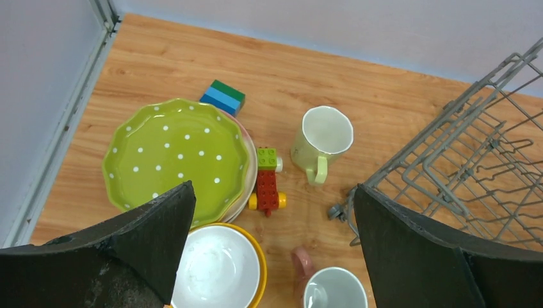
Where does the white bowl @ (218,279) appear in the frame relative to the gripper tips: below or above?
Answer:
Below
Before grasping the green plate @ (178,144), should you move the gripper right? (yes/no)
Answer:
No
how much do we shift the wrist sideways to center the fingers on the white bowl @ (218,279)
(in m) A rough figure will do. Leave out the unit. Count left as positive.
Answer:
0.08
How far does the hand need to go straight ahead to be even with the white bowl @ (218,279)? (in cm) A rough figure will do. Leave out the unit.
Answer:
2
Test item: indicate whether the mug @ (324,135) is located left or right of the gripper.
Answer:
right
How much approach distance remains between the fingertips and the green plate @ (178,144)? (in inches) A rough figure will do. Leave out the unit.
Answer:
7
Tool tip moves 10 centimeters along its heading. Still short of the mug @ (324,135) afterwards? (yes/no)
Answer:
Yes
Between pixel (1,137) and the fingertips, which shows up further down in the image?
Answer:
The fingertips
